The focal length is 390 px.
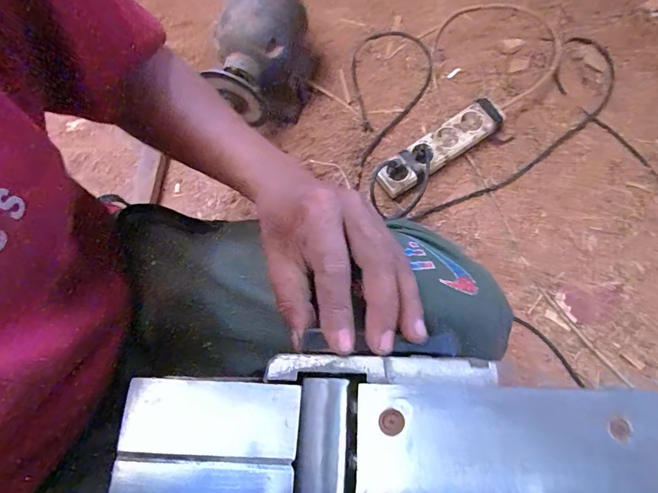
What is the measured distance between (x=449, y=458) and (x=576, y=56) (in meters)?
0.879

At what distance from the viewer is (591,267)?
0.611m

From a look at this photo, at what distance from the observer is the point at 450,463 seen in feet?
0.612

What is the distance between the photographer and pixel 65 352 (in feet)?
0.919

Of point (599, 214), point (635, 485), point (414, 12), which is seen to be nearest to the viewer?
point (635, 485)

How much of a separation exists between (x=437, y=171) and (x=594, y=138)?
0.336 metres

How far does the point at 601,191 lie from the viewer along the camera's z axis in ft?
2.191

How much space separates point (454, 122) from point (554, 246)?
280mm

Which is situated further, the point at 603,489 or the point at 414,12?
the point at 414,12

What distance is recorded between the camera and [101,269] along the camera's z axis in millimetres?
325

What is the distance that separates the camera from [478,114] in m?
0.683

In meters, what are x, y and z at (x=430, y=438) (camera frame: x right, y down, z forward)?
(0.051, 0.095, 0.191)

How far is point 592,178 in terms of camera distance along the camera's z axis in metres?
0.684

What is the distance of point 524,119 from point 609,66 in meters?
0.215

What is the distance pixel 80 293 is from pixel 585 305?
2.134 feet

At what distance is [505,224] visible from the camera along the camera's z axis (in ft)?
2.132

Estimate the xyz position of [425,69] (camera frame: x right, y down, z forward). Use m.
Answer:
(0.202, -0.365, 0.796)

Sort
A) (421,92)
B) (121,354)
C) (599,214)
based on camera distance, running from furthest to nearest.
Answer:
(421,92), (599,214), (121,354)

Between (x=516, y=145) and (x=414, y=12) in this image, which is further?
(x=414, y=12)

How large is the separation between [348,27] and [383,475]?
935 millimetres

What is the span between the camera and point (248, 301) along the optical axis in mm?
312

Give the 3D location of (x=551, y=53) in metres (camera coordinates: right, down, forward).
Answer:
(0.468, -0.405, 0.782)
